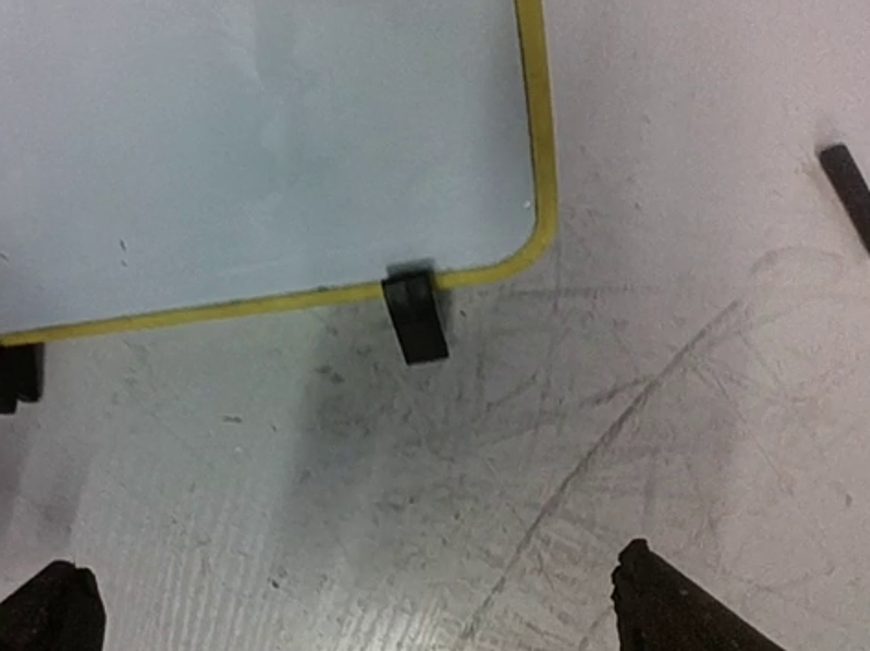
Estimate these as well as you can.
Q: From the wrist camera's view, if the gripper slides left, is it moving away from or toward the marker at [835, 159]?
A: away from
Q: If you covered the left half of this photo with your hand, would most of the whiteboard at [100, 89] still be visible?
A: no
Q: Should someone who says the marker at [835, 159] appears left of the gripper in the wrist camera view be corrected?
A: yes
